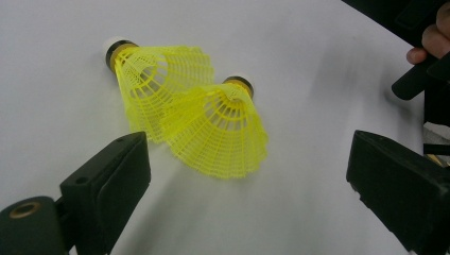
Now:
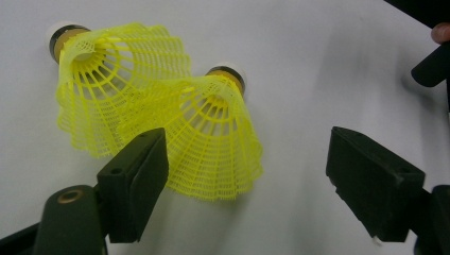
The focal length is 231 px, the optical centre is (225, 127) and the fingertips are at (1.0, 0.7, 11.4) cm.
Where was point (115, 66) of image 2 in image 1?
[152, 72]
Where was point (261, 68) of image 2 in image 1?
[266, 77]
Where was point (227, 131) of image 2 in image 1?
[239, 127]
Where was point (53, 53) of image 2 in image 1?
[108, 62]
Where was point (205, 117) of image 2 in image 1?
[221, 116]
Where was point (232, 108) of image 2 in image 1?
[243, 109]
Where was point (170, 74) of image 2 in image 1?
[196, 81]
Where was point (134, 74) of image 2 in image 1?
[166, 79]
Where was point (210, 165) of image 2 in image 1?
[225, 152]
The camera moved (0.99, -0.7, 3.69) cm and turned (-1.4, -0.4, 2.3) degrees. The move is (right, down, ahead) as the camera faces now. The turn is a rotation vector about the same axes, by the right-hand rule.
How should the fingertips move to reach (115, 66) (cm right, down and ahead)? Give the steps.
Same point in image 1: (152, 72)
Lens distortion: small
With the camera's turn undone = (152, 72) rotated by (1.4, 0.4, -2.3) degrees = (151, 69)
Parallax in x = 151 - 115 = 36 px
Pixels from centre = 151 - 225 = -74 px
Depth = (focal length * move right - pixels from centre * move ahead) / parallax = (231 * 0.99 - (-74) * 3.69) / 36 = (228.69 - (-273.06)) / 36 = 501.75 / 36 = 13.9 cm
Right of the camera = (x - centre x) * depth / focal length = (115 - 225) * 13.9 / 231 = -6.6 cm
Down from the camera = (y - centre y) * depth / focal length = (66 - 127) * 13.9 / 231 = -3.7 cm
Offset = (right, down, depth) - fingertips = (-6.6, -3.7, 13.9) - (1.0, 0.7, 11.4) = (-7.6, -4.4, 2.5) cm
Between the fingers? no
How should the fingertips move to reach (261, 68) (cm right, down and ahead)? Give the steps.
Same point in image 1: (266, 77)
Lens distortion: small
With the camera's turn undone = (266, 77) rotated by (1.4, 0.4, -2.3) degrees = (266, 69)
Parallax in x = 266 - 261 = 5 px, too small to triangulate
Estimated depth ≈ 18.7 cm
Right of the camera = (x - centre x) * depth / focal length = (261 - 225) * 18.7 / 231 = 2.9 cm
Down from the camera = (y - centre y) * depth / focal length = (68 - 127) * 18.7 / 231 = -4.8 cm
Offset = (right, down, depth) - fingertips = (2.9, -4.8, 18.7) - (1.0, 0.7, 11.4) = (1.9, -5.5, 7.3) cm
Between the fingers? no
